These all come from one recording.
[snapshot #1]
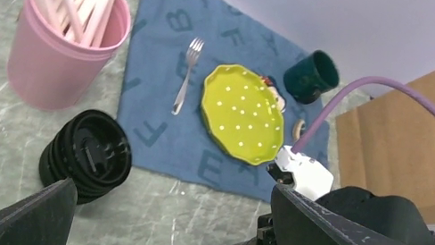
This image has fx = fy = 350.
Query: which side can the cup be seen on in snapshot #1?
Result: right
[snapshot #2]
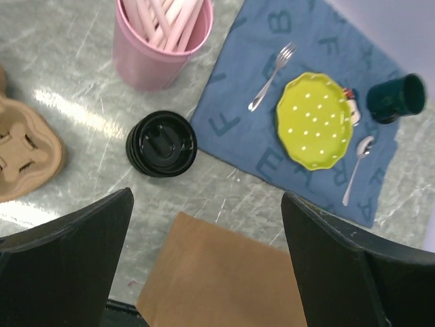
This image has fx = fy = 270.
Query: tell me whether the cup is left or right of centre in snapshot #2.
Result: right
